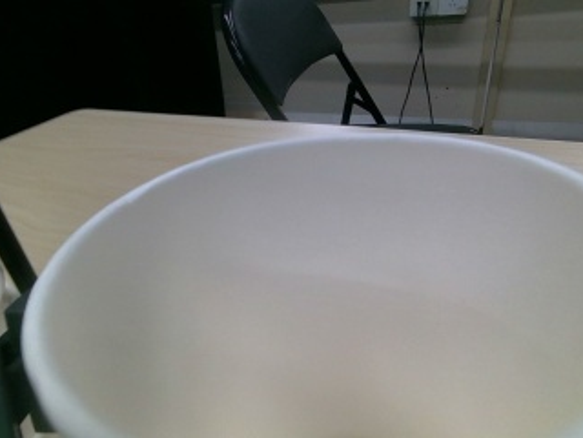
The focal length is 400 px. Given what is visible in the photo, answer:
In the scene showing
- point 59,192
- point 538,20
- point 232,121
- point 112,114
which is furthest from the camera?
point 538,20

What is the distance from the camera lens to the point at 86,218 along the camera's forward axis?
0.30m

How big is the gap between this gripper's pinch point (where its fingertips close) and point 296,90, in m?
1.64

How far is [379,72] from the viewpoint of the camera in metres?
1.47

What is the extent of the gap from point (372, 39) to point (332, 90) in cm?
24.4

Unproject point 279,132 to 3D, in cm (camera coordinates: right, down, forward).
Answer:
(-1.2, -8.7, 39.9)

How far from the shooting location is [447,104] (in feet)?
4.70

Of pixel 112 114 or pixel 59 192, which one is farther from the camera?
pixel 112 114

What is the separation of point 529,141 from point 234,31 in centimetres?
47.5

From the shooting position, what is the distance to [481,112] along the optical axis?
1395mm

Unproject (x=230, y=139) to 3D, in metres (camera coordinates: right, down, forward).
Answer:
(-0.062, -0.080, 0.399)

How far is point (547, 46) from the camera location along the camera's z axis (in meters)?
1.22

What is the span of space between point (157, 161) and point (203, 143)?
5.2 cm

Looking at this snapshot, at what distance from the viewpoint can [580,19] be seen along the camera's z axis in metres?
1.15

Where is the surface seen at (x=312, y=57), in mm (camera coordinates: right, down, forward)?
(44, -349, 856)

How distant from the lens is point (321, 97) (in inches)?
63.81

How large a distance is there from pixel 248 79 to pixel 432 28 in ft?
3.19

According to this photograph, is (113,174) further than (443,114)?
No

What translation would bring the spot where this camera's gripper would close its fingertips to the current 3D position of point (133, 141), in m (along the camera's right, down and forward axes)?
(-0.179, -0.092, 0.317)

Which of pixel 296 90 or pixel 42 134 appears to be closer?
pixel 42 134

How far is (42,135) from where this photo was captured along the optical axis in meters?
0.48

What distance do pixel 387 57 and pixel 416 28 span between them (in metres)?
0.14

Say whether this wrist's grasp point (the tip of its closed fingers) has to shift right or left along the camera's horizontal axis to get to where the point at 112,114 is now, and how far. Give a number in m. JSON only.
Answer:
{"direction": "left", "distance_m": 0.251}

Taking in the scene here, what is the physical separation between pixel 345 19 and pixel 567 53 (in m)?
0.71

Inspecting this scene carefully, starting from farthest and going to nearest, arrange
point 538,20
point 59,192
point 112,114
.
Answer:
point 538,20, point 112,114, point 59,192

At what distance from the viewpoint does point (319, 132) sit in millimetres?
387
